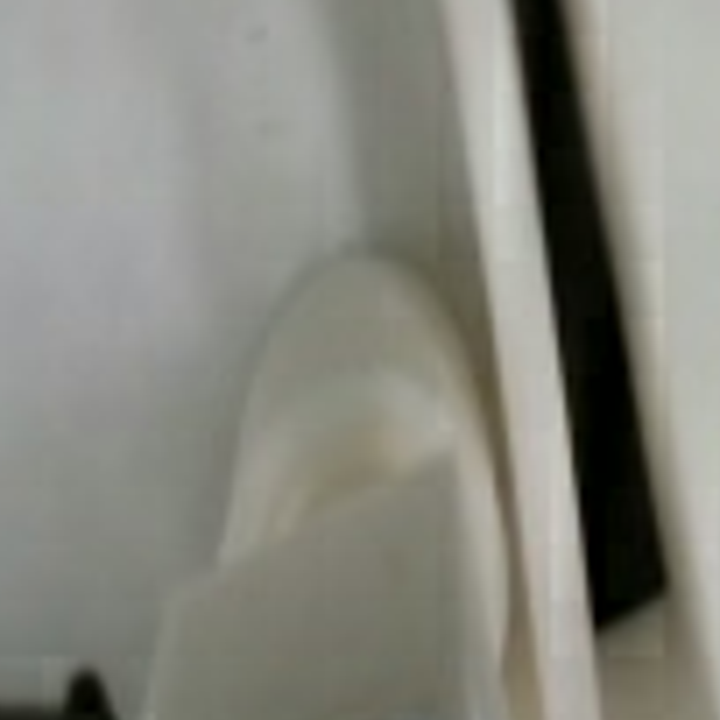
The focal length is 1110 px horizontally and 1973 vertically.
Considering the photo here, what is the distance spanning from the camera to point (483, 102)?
126 millimetres

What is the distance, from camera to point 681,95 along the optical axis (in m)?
0.117

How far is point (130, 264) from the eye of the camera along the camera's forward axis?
150mm

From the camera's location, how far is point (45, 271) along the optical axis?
0.492 feet

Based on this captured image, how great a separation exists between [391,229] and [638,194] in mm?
38

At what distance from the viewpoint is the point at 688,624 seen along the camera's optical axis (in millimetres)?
131

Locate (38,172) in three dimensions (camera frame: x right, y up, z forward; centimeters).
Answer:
(-4.0, 1.4, 14.8)

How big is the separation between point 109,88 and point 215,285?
19mm

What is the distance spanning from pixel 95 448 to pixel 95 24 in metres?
0.032

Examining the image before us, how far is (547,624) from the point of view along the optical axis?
5.18 inches

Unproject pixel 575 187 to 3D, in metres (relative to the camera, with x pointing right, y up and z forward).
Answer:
(0.028, 0.012, 0.141)

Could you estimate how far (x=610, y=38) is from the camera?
0.116 meters

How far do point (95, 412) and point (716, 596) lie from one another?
8.1 cm

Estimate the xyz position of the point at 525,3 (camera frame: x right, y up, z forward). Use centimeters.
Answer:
(2.1, 2.5, 13.6)

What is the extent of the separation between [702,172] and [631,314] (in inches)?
0.48

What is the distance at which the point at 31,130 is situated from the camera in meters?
0.146

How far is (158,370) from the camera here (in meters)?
0.152

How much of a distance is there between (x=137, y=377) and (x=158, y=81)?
2.3 centimetres
